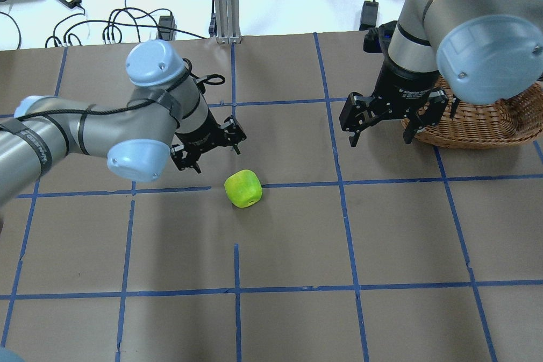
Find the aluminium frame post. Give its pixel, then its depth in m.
(228, 28), 1.021 m
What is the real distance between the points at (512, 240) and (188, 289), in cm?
69.4
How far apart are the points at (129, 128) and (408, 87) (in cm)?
37.2
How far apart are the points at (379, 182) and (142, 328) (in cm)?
61.4
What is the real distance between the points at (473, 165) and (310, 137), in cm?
37.8
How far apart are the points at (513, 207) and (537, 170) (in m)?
0.119
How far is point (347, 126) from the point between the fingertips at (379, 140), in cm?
8.7
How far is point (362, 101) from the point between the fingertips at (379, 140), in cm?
11.1
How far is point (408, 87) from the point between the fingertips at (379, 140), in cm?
15.4
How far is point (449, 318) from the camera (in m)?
0.743
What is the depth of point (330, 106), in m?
0.959
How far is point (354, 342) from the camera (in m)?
0.735
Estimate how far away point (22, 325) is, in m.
0.779
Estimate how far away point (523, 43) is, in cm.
30.8
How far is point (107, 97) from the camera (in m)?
1.017
